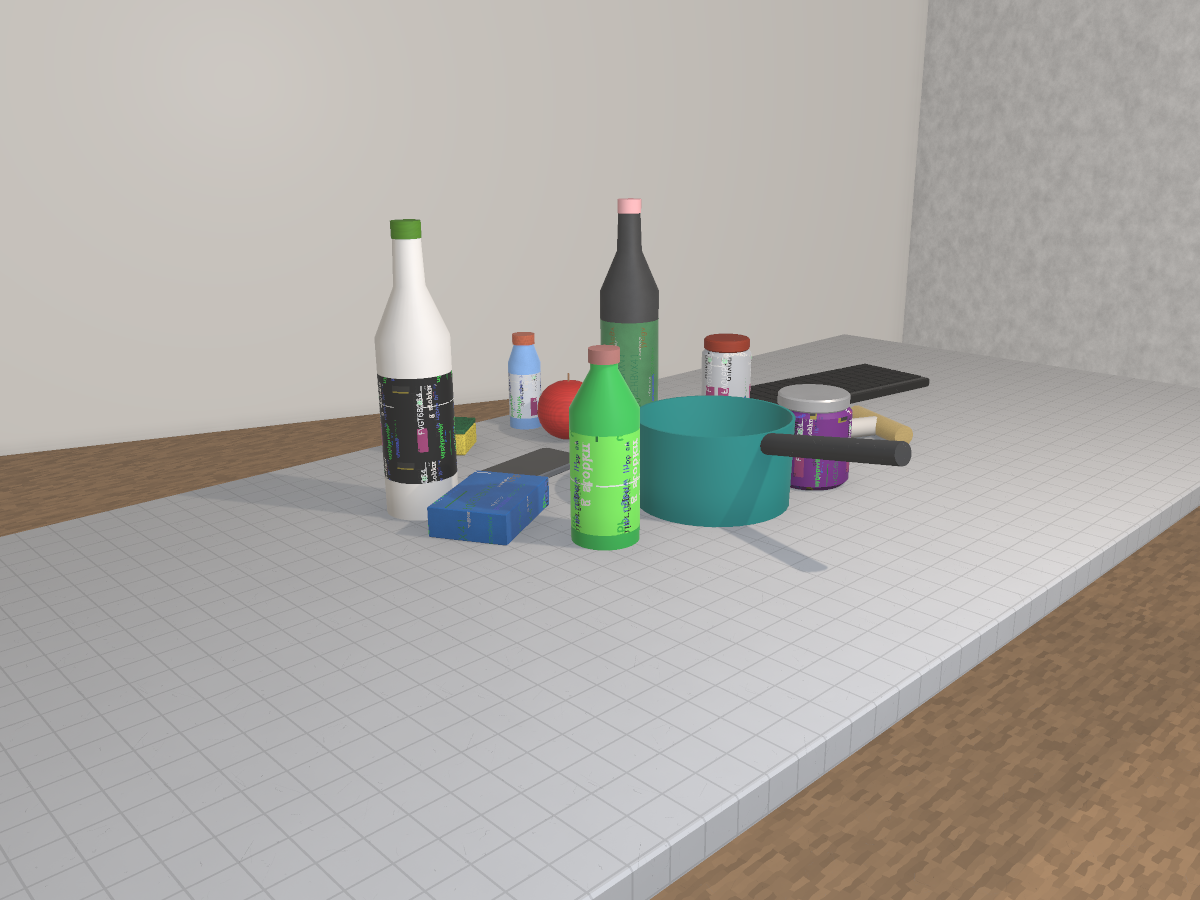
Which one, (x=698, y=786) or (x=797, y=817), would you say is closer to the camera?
(x=698, y=786)

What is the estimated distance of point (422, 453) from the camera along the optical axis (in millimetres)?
1053

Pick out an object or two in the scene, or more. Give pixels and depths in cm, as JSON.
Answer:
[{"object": "box", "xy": [488, 507], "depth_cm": 101.6}, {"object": "pot", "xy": [734, 464], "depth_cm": 102.7}]

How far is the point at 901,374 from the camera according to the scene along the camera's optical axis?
161.4 cm

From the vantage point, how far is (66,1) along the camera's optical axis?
3500mm

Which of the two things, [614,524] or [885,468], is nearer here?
[614,524]

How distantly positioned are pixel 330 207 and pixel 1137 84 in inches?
121.62

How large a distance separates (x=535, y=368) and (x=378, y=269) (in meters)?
2.95

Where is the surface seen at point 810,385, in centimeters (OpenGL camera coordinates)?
(24.0, 7.4, -118.5)

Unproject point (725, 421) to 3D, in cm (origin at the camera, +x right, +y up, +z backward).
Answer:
(14.3, 3.2, -118.1)

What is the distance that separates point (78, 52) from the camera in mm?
3553

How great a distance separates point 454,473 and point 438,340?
0.14m

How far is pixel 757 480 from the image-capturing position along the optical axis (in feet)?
3.41

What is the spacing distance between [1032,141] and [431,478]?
160.97 inches

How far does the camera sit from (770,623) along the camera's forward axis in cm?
84.3

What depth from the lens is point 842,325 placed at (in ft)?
16.82

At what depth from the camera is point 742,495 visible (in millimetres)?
1039

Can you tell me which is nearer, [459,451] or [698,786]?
[698,786]
